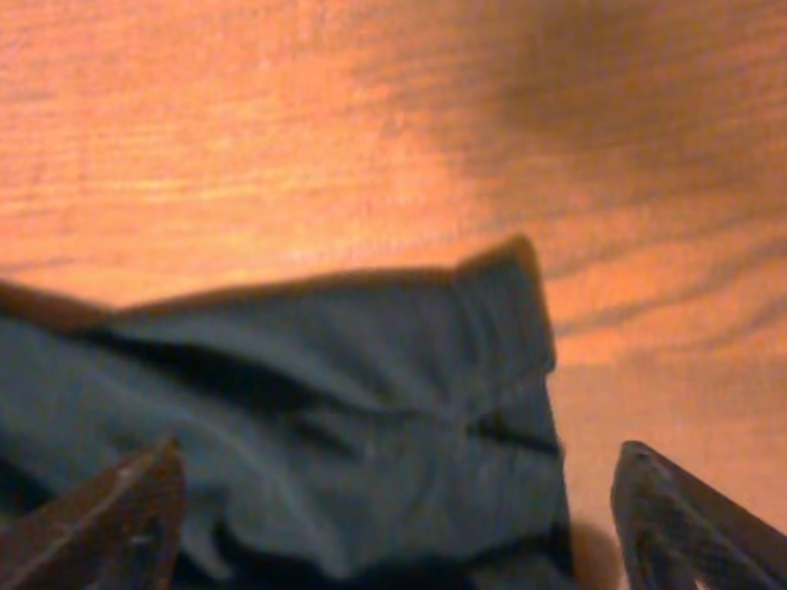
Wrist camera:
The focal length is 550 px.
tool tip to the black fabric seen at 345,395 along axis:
4.8 inches
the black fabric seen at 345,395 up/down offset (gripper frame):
2.8 inches down
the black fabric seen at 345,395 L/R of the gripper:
Left
